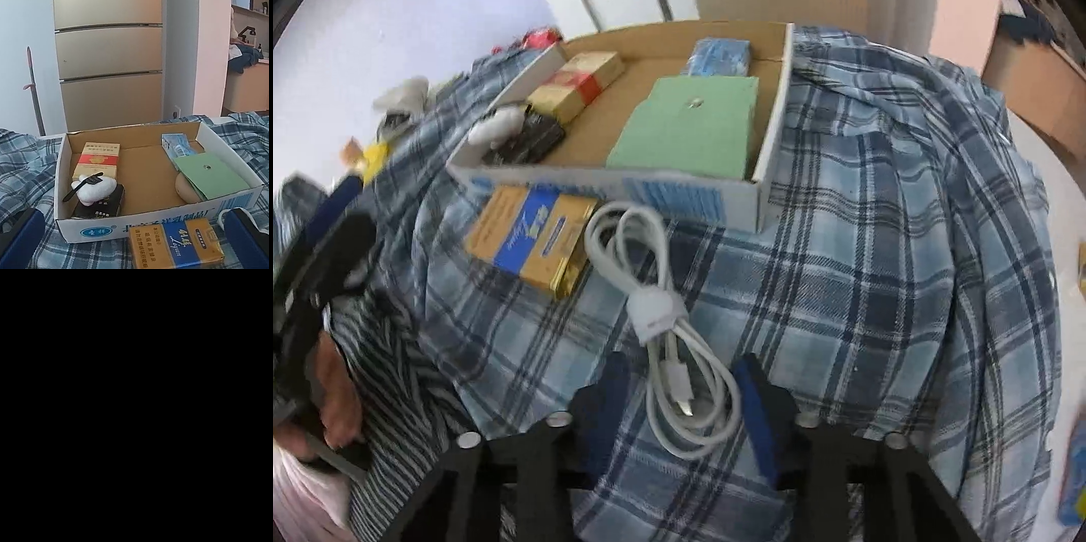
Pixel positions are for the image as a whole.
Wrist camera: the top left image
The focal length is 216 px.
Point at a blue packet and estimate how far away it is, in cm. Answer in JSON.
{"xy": [177, 145], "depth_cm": 32.5}
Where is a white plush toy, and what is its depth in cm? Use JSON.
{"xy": [93, 189], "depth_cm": 20.7}
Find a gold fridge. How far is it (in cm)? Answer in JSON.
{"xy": [109, 16], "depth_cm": 86.1}
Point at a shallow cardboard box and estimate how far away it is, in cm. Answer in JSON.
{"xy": [220, 149], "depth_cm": 32.0}
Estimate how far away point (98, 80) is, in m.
1.00
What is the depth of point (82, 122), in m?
1.09
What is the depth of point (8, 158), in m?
0.31
